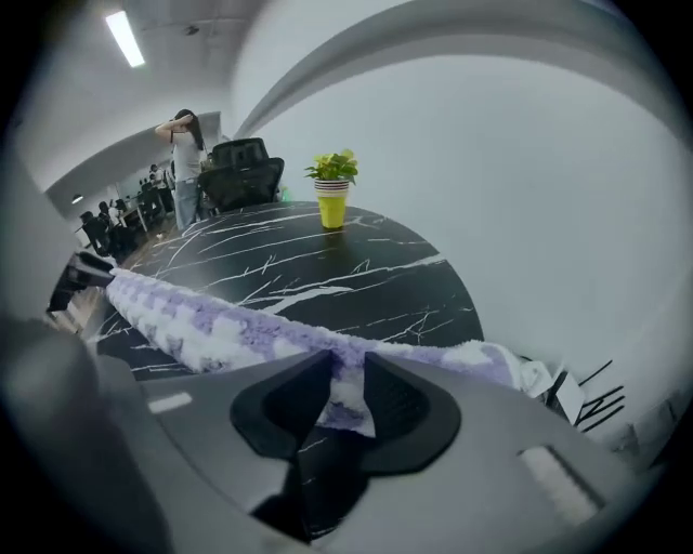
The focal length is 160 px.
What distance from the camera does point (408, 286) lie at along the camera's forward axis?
219 millimetres

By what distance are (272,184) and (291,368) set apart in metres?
1.19

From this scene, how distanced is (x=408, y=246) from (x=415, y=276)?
0.10 meters

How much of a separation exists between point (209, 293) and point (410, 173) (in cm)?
68.6

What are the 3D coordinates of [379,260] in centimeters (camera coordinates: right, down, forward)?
(4.6, -2.0, 26.8)

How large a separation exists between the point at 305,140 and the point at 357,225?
3.070 ft

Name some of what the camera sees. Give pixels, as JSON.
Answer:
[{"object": "towel", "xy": [218, 326]}]

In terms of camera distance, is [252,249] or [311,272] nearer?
[311,272]

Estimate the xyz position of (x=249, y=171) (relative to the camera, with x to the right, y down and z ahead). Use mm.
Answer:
(-587, -578, 758)

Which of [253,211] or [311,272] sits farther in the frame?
[253,211]

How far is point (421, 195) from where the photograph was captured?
1.826 feet

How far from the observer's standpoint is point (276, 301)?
18.8 centimetres

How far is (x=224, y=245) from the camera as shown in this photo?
0.974ft

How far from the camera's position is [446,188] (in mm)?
476

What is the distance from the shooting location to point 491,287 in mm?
498

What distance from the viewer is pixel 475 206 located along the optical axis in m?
0.43

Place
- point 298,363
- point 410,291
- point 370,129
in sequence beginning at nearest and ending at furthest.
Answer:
point 298,363
point 410,291
point 370,129

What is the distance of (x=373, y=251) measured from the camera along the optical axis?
28.8 centimetres
